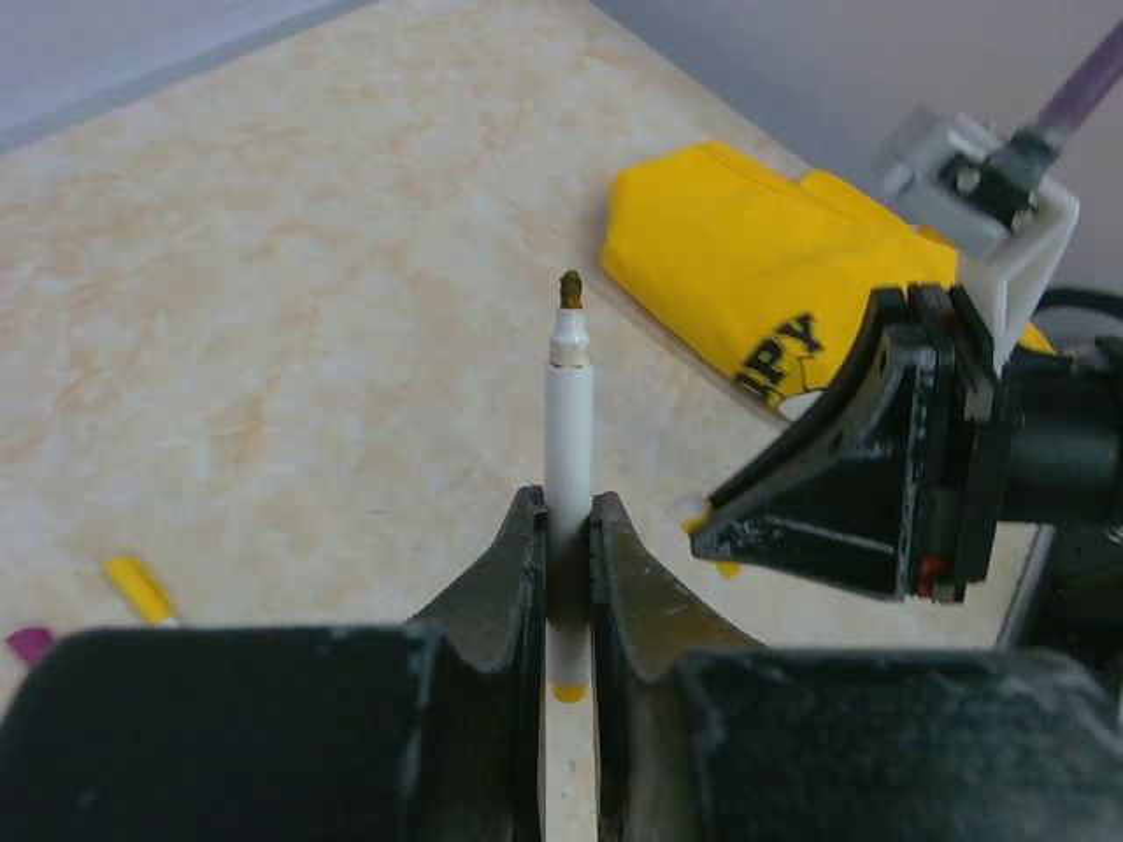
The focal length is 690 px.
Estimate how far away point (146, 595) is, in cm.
33.4
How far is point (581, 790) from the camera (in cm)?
35.4
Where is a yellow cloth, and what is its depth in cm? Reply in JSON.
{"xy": [758, 264], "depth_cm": 49.8}
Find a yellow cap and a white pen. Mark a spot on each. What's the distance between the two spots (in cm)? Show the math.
Yellow cap: at (130, 574), depth ≈ 33.7 cm
White pen: at (567, 490), depth ≈ 12.3 cm
Offset across the image ≈ 22.7 cm
Depth offset = 33.7 - 12.3 = 21.4 cm
Distance = √(offset across the image² + depth offset²) = √(22.7² + 21.4²) = 31.2 cm
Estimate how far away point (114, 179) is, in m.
0.45
